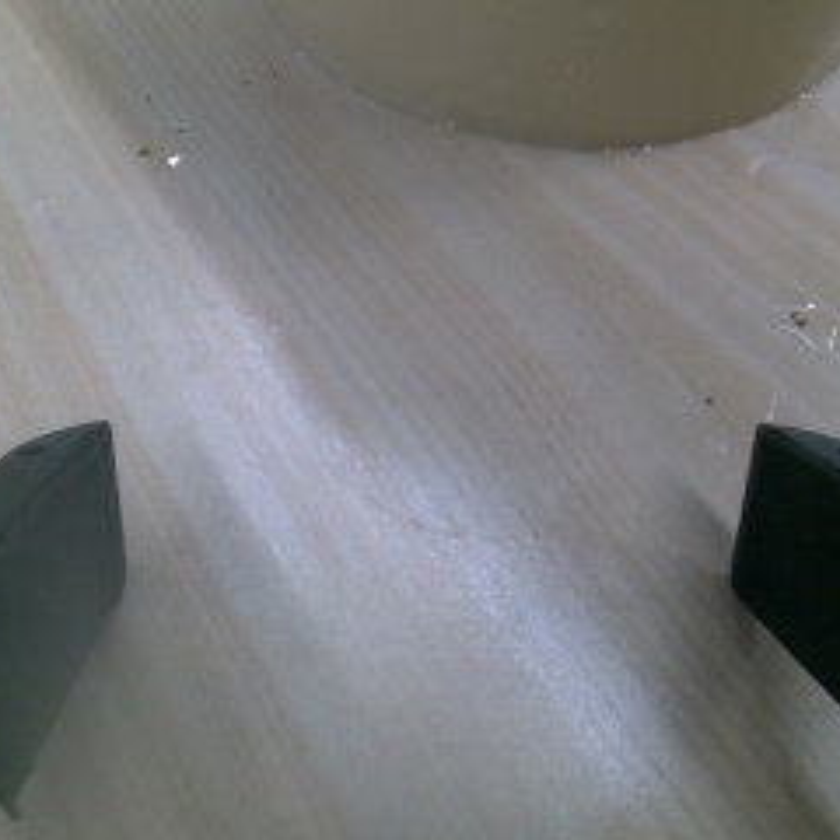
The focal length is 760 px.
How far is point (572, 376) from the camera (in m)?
0.12
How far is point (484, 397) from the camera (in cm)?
11.5
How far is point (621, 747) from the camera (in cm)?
9.2
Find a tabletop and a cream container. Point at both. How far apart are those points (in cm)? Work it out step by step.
Tabletop: at (355, 435), depth ≈ 11.2 cm
Cream container: at (565, 68), depth ≈ 12.6 cm
Difference across the image ≈ 7.0 cm
Depth difference = 12.6 - 11.2 = 1.4 cm
Total distance = √(difference across the image² + depth difference²) = √(7.0² + 1.4²) = 7.1 cm
